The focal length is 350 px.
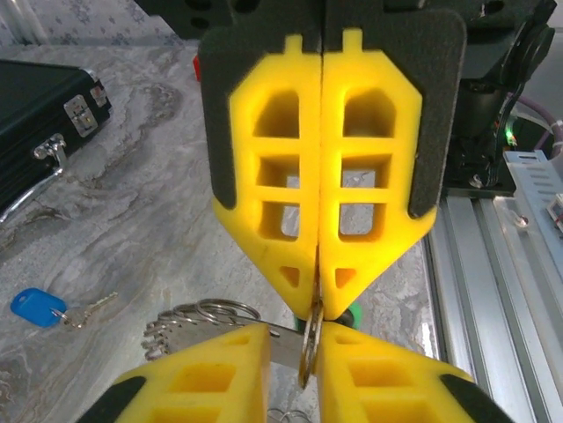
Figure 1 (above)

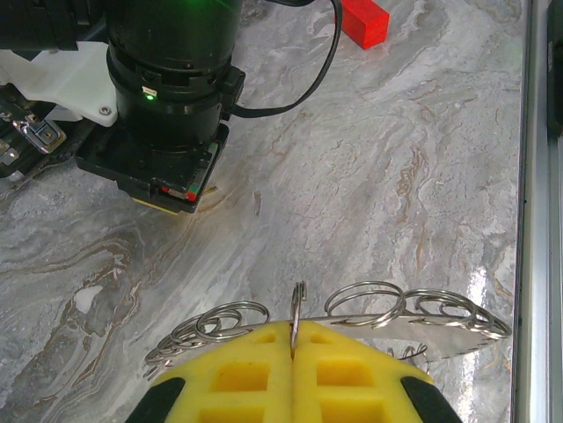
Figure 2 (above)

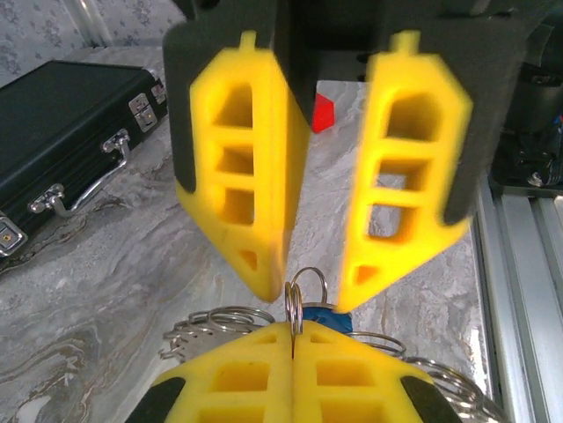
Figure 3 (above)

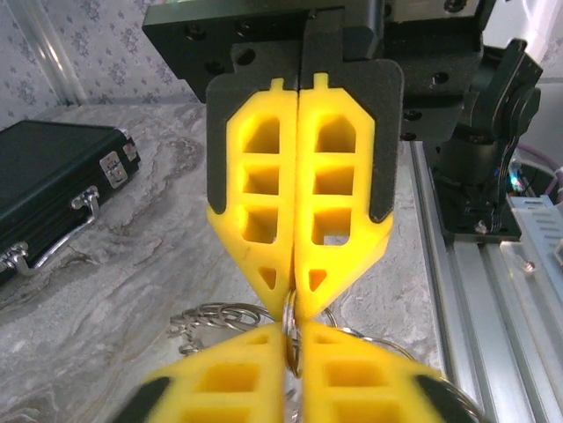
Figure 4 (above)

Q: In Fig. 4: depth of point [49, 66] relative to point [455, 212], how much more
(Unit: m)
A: approximately 0.378 m
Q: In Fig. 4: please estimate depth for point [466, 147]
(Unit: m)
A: approximately 0.341 m
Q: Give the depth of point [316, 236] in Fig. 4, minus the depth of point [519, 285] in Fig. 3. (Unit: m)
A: -0.154 m
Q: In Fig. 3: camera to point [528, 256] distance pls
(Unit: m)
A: approximately 0.267 m
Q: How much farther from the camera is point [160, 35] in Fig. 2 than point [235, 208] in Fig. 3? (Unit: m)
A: 0.041 m
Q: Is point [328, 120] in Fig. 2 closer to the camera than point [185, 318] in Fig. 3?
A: nope
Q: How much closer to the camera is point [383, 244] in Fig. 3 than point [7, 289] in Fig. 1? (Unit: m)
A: 0.196 m
